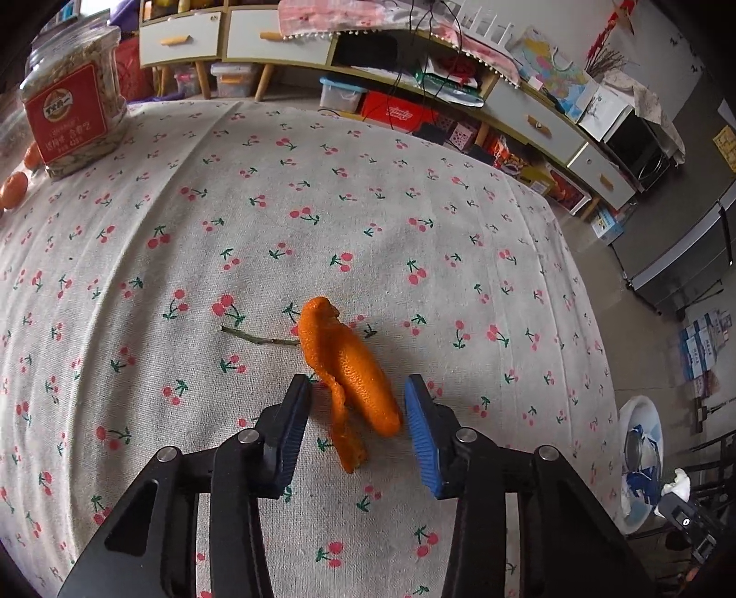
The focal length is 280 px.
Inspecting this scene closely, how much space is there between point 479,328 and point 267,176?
0.564ft

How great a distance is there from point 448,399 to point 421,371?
0.82 inches

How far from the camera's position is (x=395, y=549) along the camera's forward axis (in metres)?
0.094

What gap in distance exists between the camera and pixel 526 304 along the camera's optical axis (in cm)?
18.5

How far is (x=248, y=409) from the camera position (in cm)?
11.0

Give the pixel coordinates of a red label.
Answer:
(74, 124)

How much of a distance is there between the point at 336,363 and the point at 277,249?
74 mm

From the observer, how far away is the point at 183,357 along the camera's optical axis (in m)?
0.110

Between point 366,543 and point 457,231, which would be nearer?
point 366,543

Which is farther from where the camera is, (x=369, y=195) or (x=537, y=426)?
(x=369, y=195)

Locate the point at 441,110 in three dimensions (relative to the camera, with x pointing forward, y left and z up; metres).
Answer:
(0.850, -0.315, 0.767)

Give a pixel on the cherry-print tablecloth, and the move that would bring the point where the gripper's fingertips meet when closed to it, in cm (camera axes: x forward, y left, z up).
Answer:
(414, 221), offset (5.6, -3.8, 9.6)

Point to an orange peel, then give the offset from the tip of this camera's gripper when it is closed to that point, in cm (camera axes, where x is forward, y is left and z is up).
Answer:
(345,368), offset (-1.5, 0.6, 1.0)

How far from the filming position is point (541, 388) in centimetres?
15.6

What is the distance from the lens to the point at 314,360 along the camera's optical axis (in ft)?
0.365

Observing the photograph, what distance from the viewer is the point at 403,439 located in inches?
4.79

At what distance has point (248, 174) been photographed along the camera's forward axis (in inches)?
6.63

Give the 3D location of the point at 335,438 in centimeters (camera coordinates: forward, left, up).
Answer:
(10.5, 1.0, -5.2)

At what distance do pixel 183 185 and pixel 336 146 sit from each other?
0.414ft
